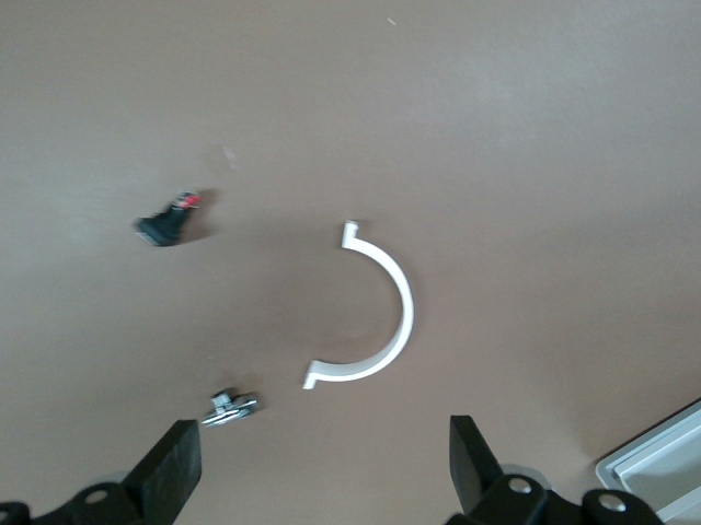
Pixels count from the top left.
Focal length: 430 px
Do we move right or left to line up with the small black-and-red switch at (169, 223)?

left

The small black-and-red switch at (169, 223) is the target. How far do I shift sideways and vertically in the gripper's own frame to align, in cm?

left 17 cm, then up 8 cm

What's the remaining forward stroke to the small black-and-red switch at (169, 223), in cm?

27 cm

